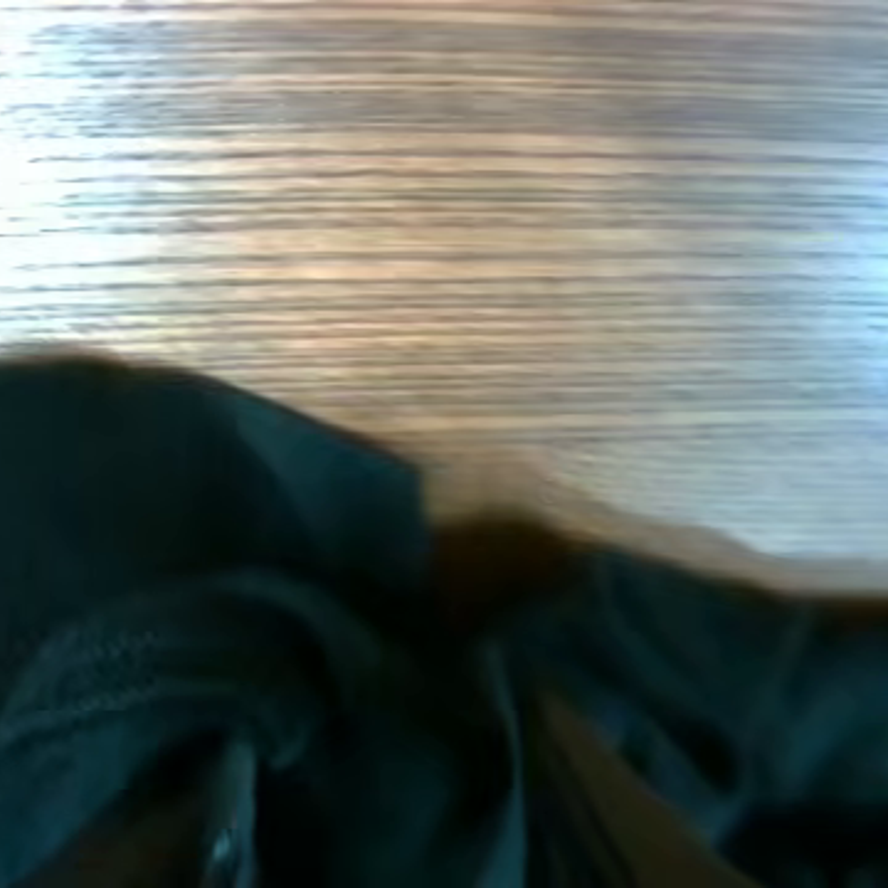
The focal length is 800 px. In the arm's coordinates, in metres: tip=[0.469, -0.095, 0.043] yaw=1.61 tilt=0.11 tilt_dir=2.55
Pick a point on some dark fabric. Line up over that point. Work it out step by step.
Dark fabric: pixel (151, 600)
Spot straight below the gripper: (375, 544)
Error right in the picture ≈ -0.038 m
Error up in the picture ≈ -0.009 m
Picture right, in the arm's axes = (cos(yaw), sin(yaw)) = (cos(1.61), sin(1.61)) = (-0.039, 0.999)
Picture up, in the arm's axes = (-sin(yaw), cos(yaw)) = (-0.999, -0.039)
Move = error right × picture right + error up × picture up = -0.038 × (-0.039, 0.999) + (-0.009) × (-0.999, -0.039) = (0.010, -0.038) m
New position = tip + move = (0.469, -0.095) + (0.010, -0.038) = (0.479, -0.133) m
Length of the move = √(0.010² + (-0.038)²) = 0.039 m
Lined up before the move (within 0.02 m)? 0.039 ≥ 0.02, so no
